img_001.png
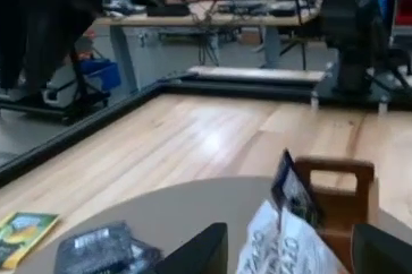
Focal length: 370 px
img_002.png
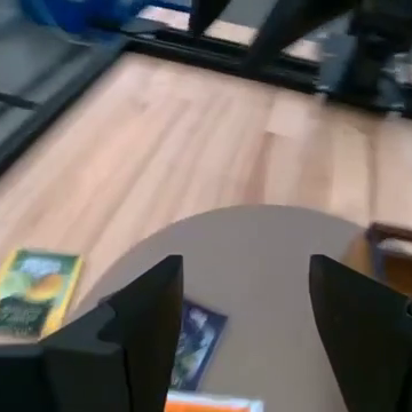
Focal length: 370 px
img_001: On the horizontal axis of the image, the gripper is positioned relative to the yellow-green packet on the right.
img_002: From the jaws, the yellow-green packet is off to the left as seen in the photo.
